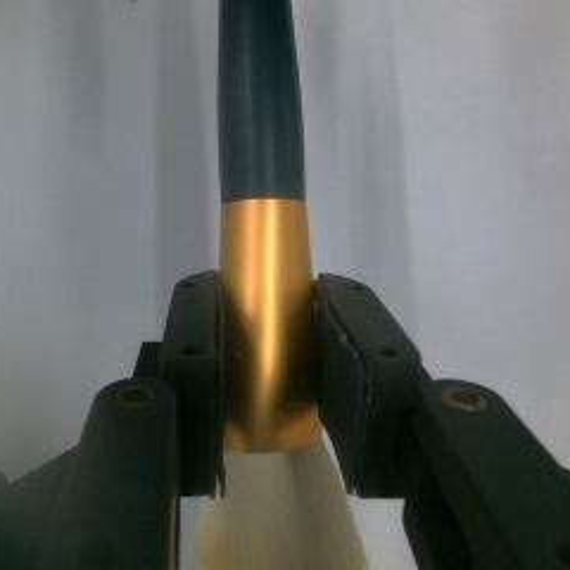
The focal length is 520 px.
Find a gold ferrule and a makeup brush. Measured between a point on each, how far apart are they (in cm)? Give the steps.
Gold ferrule: pixel (274, 423), depth ≈ 8.2 cm
Makeup brush: pixel (281, 526), depth ≈ 7.5 cm
Offset across the image ≈ 1.3 cm
Depth offset = 8.2 - 7.5 = 0.7 cm
Distance = sqrt(offset across the image^2 + depth offset^2) = sqrt(1.3^2 + 0.7^2) = 1.5 cm
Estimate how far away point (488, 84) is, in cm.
18.5
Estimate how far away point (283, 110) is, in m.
0.084
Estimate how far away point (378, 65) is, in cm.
18.6
